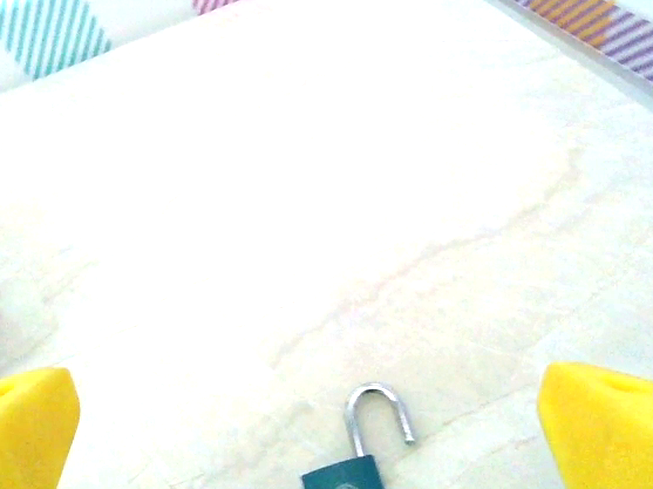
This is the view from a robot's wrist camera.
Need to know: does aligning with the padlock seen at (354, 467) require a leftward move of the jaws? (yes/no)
No.
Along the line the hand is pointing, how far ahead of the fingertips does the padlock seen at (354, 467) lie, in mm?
27 millimetres from the fingertips.
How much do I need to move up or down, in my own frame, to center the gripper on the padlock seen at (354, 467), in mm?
That's 63 millimetres down, gripper frame.
